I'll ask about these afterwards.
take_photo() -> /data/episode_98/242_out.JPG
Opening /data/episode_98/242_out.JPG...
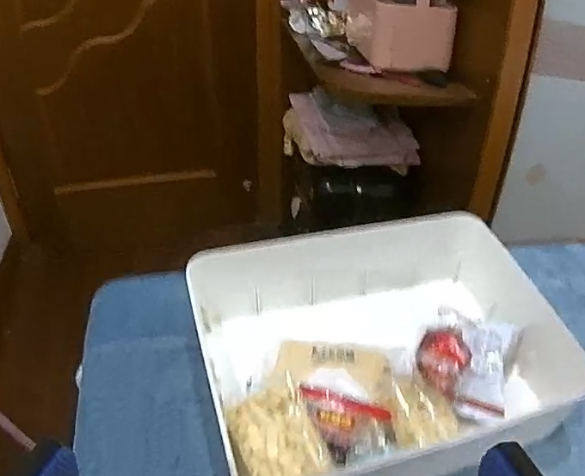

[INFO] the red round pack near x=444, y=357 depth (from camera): 428 millimetres
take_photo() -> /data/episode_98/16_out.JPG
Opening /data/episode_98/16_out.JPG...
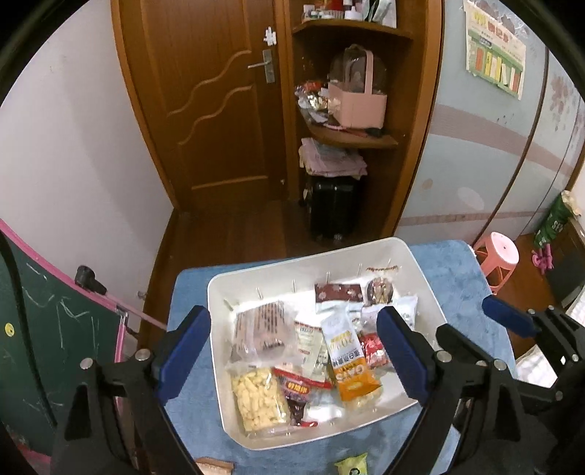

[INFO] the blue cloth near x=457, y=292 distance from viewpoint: 360 millimetres
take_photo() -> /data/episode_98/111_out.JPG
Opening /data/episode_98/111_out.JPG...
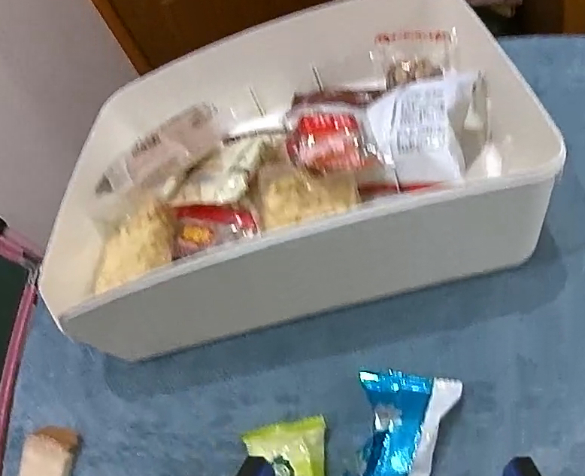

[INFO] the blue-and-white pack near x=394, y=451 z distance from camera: 191 millimetres
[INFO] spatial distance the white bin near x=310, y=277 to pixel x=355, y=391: 68 millimetres
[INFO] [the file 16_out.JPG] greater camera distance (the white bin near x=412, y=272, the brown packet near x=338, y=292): the brown packet
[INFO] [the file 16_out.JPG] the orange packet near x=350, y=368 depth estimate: 234 millimetres
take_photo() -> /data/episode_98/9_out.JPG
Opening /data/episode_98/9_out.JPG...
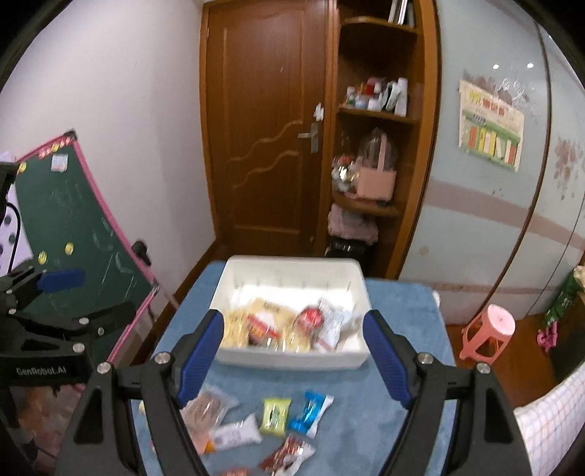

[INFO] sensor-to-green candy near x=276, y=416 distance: 303 millimetres
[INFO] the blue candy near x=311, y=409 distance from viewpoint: 306 millimetres
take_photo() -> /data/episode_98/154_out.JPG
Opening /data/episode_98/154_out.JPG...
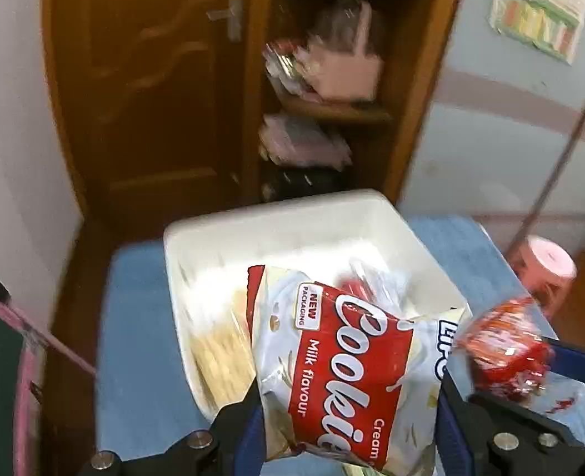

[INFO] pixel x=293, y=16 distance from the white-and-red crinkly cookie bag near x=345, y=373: 1407 millimetres
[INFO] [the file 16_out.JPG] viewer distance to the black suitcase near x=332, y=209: 1138 millimetres
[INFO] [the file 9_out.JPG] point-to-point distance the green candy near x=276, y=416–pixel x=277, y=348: 139 millimetres
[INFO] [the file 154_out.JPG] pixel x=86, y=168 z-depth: 1400 millimetres
